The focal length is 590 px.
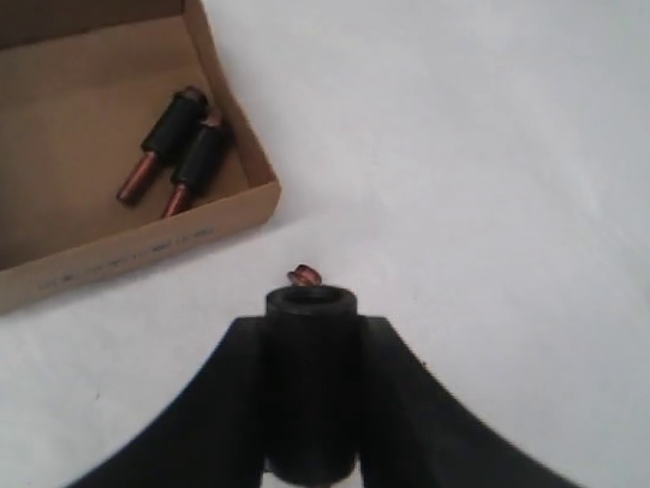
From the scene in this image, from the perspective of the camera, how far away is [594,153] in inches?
15.12

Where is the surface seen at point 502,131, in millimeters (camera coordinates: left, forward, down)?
(-112, 375, -71)

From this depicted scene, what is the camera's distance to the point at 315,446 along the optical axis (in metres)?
0.103

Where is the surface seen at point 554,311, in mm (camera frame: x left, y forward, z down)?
(-130, 348, 38)

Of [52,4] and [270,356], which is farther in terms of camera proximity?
[52,4]

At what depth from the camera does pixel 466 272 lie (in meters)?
0.343

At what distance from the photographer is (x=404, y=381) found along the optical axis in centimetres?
9.1

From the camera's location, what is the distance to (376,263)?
0.333m

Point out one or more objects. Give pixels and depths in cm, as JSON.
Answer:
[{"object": "black sleeve", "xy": [310, 416], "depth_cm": 10.3}]

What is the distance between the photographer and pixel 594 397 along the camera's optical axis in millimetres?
339

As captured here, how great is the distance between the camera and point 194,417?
0.081 m

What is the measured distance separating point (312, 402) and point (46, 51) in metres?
0.299

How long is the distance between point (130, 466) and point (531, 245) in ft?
1.058

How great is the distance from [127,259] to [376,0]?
23.3 centimetres

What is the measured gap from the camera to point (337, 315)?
10.2 cm

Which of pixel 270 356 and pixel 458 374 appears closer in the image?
pixel 270 356

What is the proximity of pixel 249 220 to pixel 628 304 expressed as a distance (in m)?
0.228

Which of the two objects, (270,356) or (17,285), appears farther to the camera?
(17,285)
